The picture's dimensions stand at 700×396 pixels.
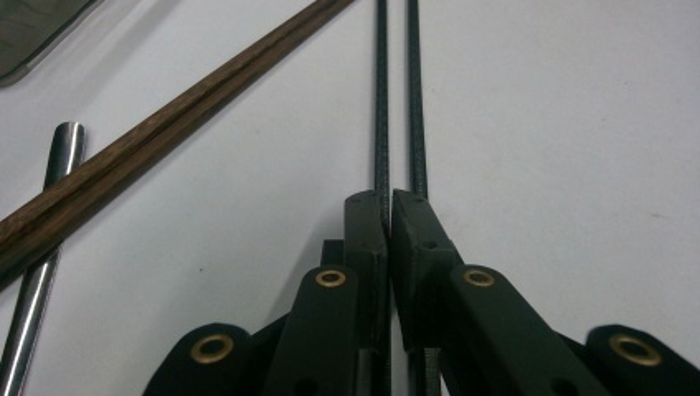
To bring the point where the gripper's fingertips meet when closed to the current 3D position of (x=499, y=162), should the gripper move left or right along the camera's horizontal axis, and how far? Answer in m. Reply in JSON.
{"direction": "right", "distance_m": 0.045}

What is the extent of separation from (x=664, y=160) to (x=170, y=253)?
0.177 metres

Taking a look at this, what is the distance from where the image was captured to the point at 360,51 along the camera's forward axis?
14.9cm

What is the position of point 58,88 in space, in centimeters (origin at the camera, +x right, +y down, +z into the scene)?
(-11.0, -4.2, 13.4)

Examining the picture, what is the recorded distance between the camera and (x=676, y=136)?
0.138 meters

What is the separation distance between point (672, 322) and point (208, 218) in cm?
14.7

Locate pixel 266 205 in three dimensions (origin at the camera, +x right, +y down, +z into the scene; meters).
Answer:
(-0.027, 0.002, 0.118)

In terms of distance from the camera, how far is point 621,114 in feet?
0.465

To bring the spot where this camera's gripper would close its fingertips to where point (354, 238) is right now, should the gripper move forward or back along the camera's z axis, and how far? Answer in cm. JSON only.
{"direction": "back", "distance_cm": 3.2}

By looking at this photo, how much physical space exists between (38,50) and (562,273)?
20.5cm

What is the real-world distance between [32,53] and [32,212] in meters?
0.069

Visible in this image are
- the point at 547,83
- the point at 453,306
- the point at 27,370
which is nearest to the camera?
the point at 453,306

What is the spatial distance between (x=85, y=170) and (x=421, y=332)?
0.114m

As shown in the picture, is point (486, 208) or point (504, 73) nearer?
point (486, 208)

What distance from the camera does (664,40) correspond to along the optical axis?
160 millimetres

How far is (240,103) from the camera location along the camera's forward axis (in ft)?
0.443

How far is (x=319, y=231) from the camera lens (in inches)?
4.53

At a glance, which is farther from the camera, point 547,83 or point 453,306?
point 547,83

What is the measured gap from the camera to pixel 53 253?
10.8 centimetres

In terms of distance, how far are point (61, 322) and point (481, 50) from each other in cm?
17.7

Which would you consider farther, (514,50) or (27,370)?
(514,50)

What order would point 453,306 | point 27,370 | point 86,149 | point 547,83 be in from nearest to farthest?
1. point 453,306
2. point 27,370
3. point 86,149
4. point 547,83

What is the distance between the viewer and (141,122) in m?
0.126

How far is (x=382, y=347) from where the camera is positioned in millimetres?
83

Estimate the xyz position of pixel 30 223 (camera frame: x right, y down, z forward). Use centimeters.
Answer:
(-9.8, 0.8, 10.8)

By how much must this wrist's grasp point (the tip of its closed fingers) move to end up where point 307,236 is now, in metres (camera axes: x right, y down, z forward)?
(-0.023, 0.005, 0.001)

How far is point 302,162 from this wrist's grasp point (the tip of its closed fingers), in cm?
3.5
